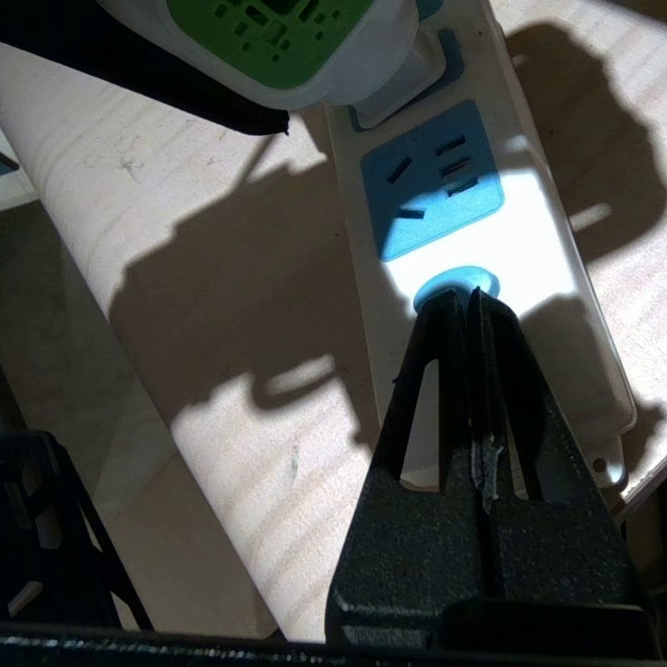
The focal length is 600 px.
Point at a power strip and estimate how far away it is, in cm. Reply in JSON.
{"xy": [450, 200], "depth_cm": 14.0}
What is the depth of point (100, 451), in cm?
114.7
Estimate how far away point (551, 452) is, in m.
0.088
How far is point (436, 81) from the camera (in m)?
0.150
